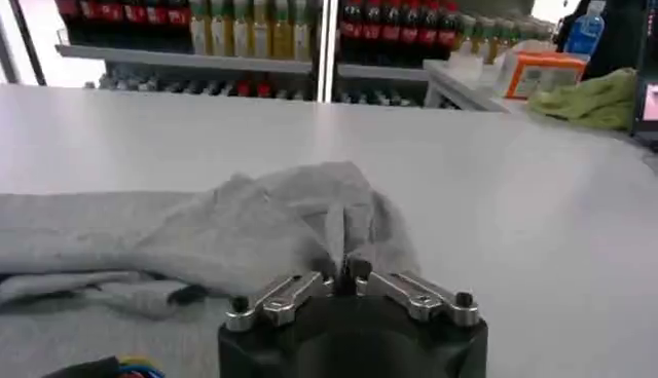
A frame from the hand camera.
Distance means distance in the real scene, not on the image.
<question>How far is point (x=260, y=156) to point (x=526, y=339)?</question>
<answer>Somewhere around 0.299 meters.</answer>
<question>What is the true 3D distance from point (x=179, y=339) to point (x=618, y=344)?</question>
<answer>Approximately 0.255 meters.</answer>
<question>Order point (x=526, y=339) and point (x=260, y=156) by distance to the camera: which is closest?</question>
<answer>Closer: point (x=526, y=339)</answer>
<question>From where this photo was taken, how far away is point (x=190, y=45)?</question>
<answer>About 1.236 meters from the camera.</answer>
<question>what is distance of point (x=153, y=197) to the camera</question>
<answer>0.286 meters, roughly.</answer>
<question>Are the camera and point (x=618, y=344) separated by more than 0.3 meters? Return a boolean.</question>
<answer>false</answer>
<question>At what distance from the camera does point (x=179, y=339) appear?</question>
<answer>Looks like 0.180 meters.</answer>
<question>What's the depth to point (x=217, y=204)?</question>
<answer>It's roughly 0.272 meters from the lens.</answer>
